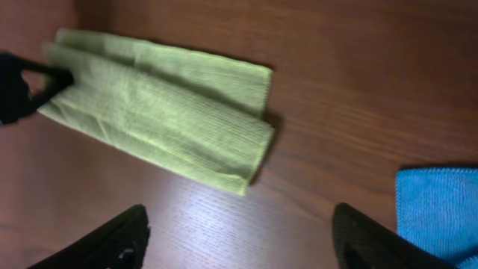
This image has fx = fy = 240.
If the blue cloth at (437, 190) were knocked straight sideways toward the farther of the photo's left and right edges, which edge would it head for, left or right?
a. right b. left
b
Of the two upright gridlines in a rule-of-thirds overlay, which one, left or right, is closer to the blue cloth at (437, 190)?
a. right b. left
a
